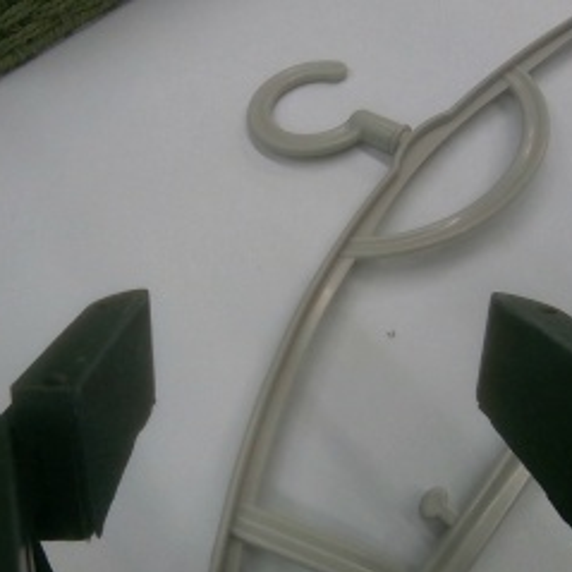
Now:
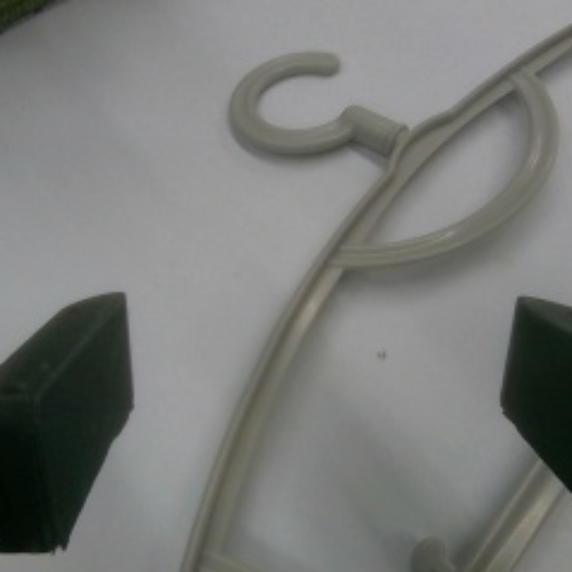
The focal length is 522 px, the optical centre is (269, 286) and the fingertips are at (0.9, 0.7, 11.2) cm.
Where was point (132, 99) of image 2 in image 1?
[158, 112]
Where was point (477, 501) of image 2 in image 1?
[476, 457]
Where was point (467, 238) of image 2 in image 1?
[466, 226]
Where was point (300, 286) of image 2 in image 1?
[315, 275]
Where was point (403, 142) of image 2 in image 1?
[406, 142]
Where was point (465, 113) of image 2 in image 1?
[463, 112]
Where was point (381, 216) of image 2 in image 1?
[388, 209]
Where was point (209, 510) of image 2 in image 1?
[243, 470]
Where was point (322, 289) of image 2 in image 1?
[335, 277]
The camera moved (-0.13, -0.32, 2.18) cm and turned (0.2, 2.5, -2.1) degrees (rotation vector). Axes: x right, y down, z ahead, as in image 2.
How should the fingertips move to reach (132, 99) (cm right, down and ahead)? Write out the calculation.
In image 1: (158, 112)
Lens distortion: small
Without the rotation = (158, 112) rotated by (-0.2, -2.5, 2.1) degrees = (141, 108)
Disparity in x = 141 - 132 = 9 px, too small to triangulate
Depth ≈ 24.5 cm
Right of the camera = (x - centre x) · depth / focal length = (132 - 269) · 24.5 / 522 = -6.4 cm
Down from the camera = (y - centre y) · depth / focal length = (99 - 286) · 24.5 / 522 = -8.8 cm
From the fingertips = (right, down, depth) - fingertips = (-6.4, -8.8, 24.5) - (0.9, 0.7, 11.2) = (-7.3, -9.5, 13.3) cm
Is that point where the fingertips would close? no
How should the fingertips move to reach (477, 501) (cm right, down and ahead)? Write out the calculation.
In image 1: (476, 457)
Lens distortion: small
Without the rotation = (476, 457) rotated by (-0.2, -2.5, 2.1) degrees = (444, 463)
Disparity in y = 463 - 501 = -38 px
Pixels from centre = 463 - 286 = 177 px
Depth = (focal length · move down - pixels from centre · move ahead) / disparity = (522 · (-0.32) - 177 · 2.18) / (-38) = (-167.04 - 385.86) / (-38) = -552.9 / (-38) = 14.5 cm
Right of the camera = (x - centre x) · depth / focal length = (477 - 269) · 14.5 / 522 = 5.8 cm
Down from the camera = (y - centre y) · depth / focal length = (501 - 286) · 14.5 / 522 = 6.0 cm
From the fingertips = (right, down, depth) - fingertips = (5.8, 6.0, 14.5) - (0.9, 0.7, 11.2) = (4.9, 5.3, 3.3) cm
Is that point where the fingertips would close? no
